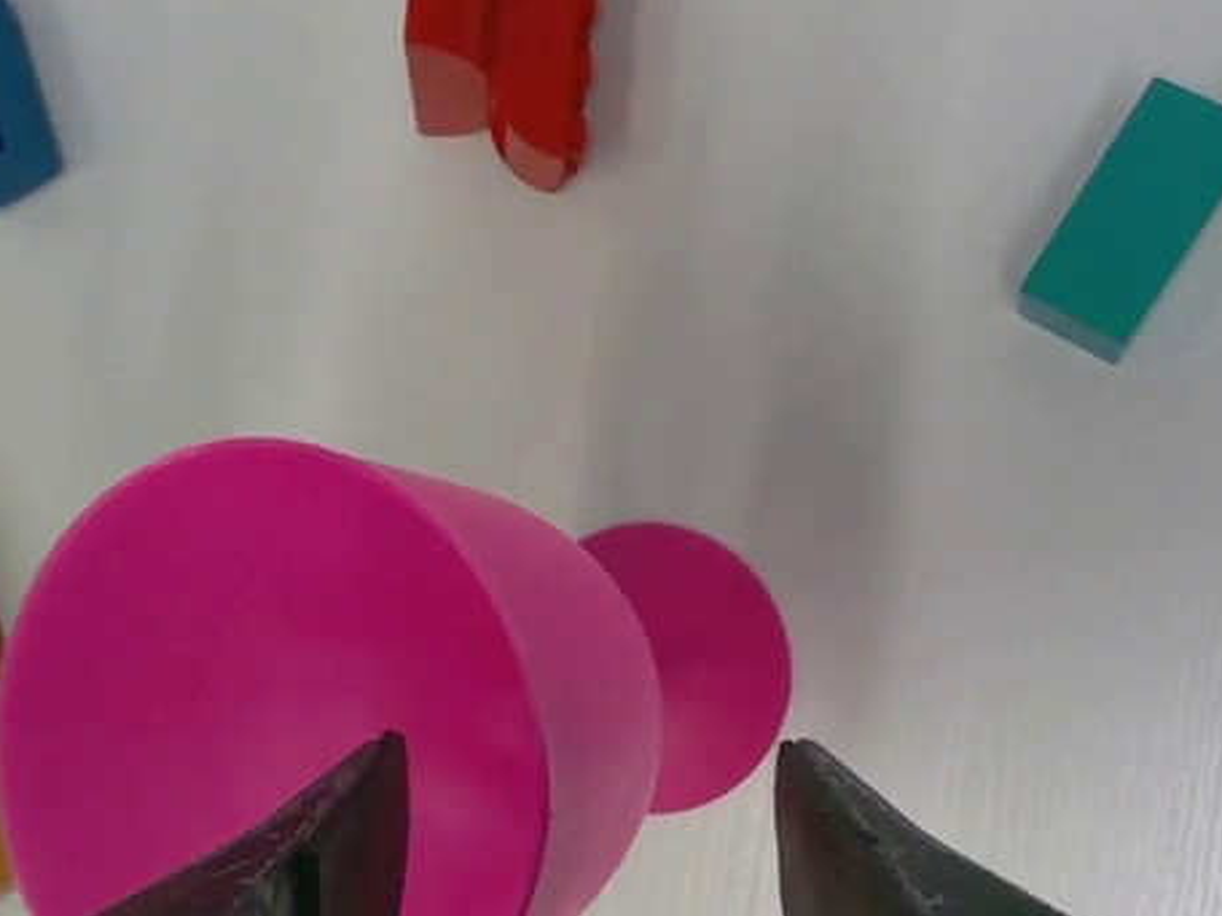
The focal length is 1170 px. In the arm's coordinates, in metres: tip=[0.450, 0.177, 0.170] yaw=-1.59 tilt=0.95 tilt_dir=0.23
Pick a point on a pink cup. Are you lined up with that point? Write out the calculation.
Pink cup: pixel (291, 600)
Spot straight below the gripper: (590, 761)
Offset right in the image ≈ -0.053 m
Offset up in the image ≈ 0.022 m
Image right, in the arm's axes = (cos(yaw), sin(yaw)) = (cos(-1.59), sin(-1.59)) = (-0.019, -1.000)
Image up, in the arm's axes = (-sin(yaw), cos(yaw)) = (1.000, -0.019)
Move = offset right × image right + offset up × image up = -0.053 × (-0.019, -1.000) + 0.022 × (1.000, -0.019) = (0.023, 0.053) m
Goal = tip + move = (0.450, 0.177) + (0.023, 0.053) = (0.473, 0.230) m
Distance to move = √(0.023² + 0.053²) = 0.058 m
Lined up (within 0.02 m)? 0.058 ≥ 0.02, so no
